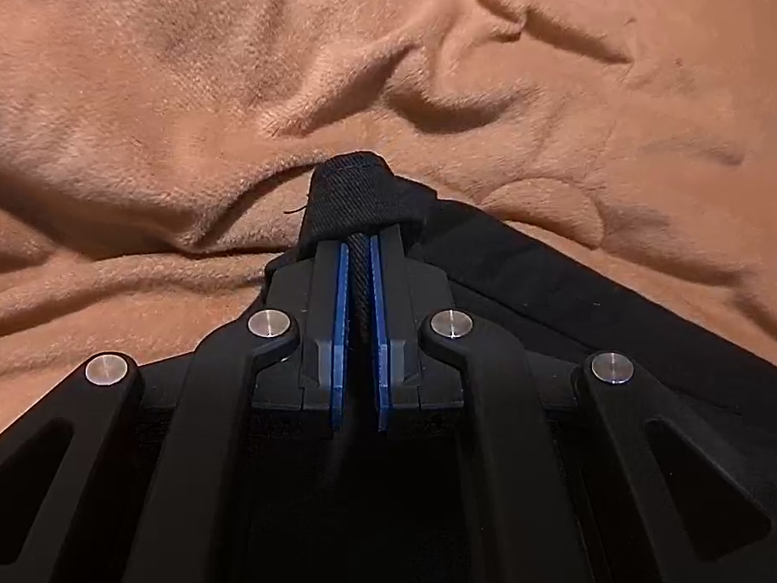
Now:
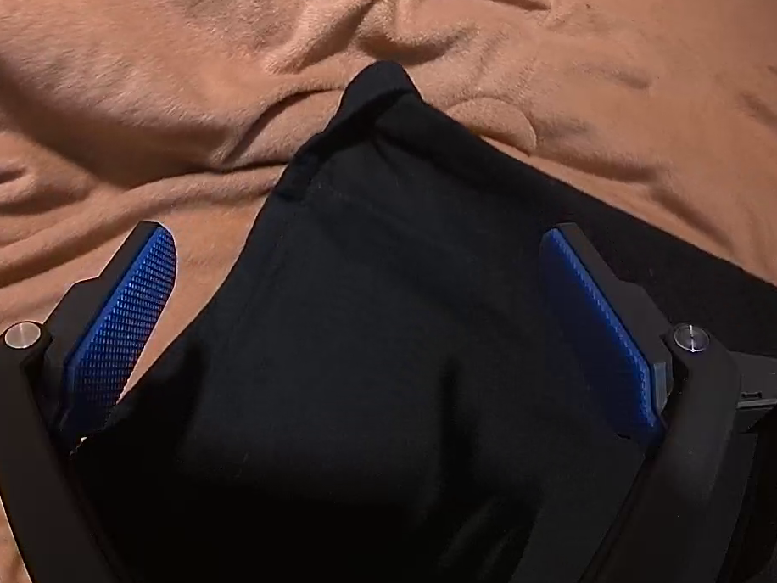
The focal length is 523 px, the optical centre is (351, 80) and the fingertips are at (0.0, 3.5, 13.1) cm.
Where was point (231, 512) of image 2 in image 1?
out of view
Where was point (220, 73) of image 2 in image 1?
[197, 135]
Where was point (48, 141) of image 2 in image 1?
out of view
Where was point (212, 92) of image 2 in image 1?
[179, 162]
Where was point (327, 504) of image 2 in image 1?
out of view
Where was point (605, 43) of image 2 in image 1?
[693, 108]
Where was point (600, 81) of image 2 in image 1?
[686, 158]
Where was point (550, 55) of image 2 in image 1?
[628, 125]
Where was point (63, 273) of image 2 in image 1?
[7, 346]
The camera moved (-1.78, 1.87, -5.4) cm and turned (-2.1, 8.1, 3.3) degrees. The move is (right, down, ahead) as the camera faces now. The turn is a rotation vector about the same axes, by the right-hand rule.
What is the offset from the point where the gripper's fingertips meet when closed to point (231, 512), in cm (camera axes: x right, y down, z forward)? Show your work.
Match in image 1: out of view, so can't triangulate
Estimated depth ≈ 12.8 cm
Right of the camera ≈ -4.1 cm
Down from the camera ≈ 14.6 cm
From the fingertips = (right, down, depth) − fingertips = (-4.1, 14.6, 12.8) − (0.0, 3.5, 13.1) = (-4.1, 11.1, -0.3) cm
Is that point where the fingertips would close? no
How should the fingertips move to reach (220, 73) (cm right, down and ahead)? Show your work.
Match in image 1: (197, 135)
Lens distortion: small
With the camera's turn undone = (197, 135) rotated by (2.1, -8.1, -3.3) degrees = (116, 129)
Disparity in x = 116 − 220 = -104 px
Pixels from centre = 116 − 351 = -235 px
Depth = (focal length × move right − pixels from centre × move ahead) / disparity = (523 × (-1.78) − (-235) × (-5.4)) / (-104) = (-930.94 − 1269) / (-104) = -2199.94 / (-104) = 21.2 cm
Right of the camera = (x − centre x) × depth / focal length = (220 − 351) × 21.2 / 523 = -5.3 cm
Down from the camera = (y − centre y) × depth / focal length = (73 − 80) × 21.2 / 523 = -0.3 cm
From the fingertips = (right, down, depth) − fingertips = (-5.3, -0.3, 21.2) − (0.0, 3.5, 13.1) = (-5.3, -3.8, 8.1) cm
Is that point where the fingertips would close? no
